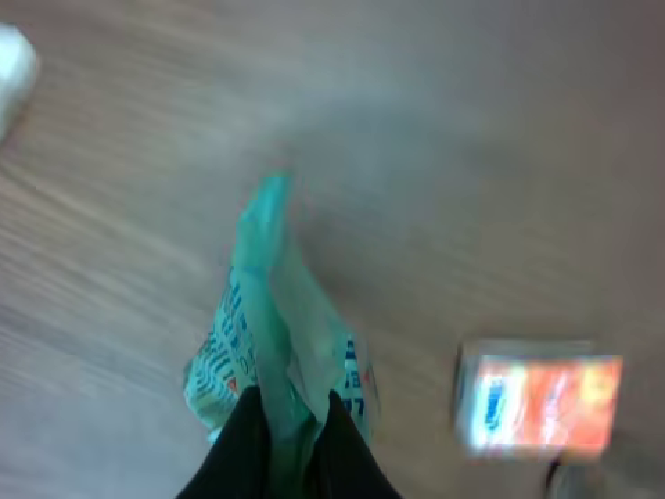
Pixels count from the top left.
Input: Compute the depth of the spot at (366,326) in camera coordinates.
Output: ~10.5in
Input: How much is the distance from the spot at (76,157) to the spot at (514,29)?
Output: ~10.2in
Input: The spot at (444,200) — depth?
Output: ~10.5in
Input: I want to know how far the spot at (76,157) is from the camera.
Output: ~9.4in
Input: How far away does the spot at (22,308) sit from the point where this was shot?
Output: ~9.5in
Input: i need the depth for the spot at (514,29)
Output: ~10.4in
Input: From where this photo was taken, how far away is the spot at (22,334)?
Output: ~9.6in
